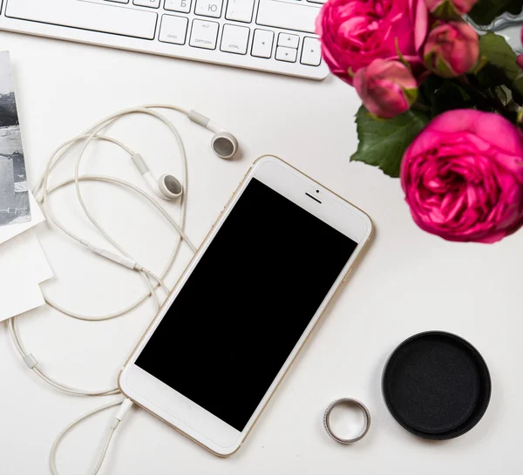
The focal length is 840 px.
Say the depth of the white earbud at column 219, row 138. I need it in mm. 468 mm
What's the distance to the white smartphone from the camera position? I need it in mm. 473 mm
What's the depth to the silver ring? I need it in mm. 471 mm
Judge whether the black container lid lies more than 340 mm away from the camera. Yep
